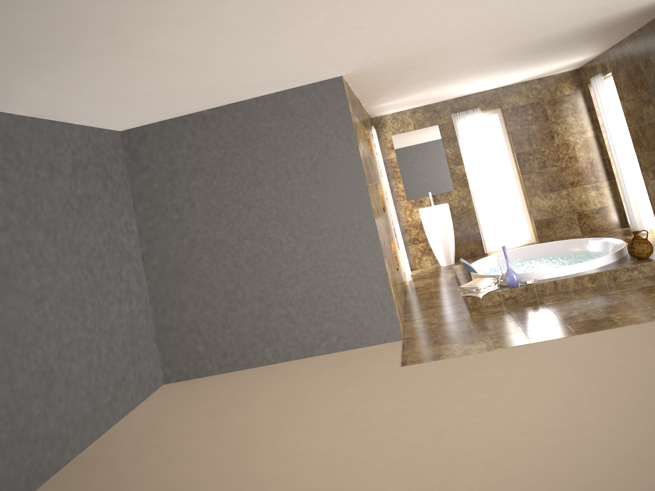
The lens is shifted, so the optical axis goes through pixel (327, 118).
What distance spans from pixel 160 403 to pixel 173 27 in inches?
134

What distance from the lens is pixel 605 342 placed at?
3853 mm

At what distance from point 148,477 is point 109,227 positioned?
88.7 inches

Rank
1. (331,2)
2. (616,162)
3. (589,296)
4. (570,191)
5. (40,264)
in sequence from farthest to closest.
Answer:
(570,191)
(616,162)
(589,296)
(40,264)
(331,2)

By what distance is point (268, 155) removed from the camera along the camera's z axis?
536 cm

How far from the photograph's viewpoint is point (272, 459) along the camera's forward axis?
3.19 m

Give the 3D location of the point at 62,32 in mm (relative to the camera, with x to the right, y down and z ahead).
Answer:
(-1357, -438, 2829)

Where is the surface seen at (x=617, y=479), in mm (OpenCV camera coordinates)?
(1207, 1502, 2300)

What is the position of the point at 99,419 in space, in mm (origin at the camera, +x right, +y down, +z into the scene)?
(-1754, 2319, 4253)

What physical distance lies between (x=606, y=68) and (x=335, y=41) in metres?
5.12

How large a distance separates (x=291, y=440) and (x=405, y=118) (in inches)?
242

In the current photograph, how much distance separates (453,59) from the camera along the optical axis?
5742 millimetres

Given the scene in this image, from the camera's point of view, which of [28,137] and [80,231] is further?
[80,231]

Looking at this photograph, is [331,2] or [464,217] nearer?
[331,2]

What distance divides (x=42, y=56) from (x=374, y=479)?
9.28 ft

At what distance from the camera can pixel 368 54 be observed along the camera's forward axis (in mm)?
4706

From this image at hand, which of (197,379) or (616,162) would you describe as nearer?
(197,379)

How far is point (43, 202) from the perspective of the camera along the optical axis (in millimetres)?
4210

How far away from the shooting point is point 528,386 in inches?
134

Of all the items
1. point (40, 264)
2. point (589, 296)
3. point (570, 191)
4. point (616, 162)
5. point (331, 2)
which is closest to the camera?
point (331, 2)

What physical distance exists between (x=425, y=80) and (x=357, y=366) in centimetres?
338

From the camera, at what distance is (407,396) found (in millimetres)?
3679

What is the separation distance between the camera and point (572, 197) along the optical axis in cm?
849
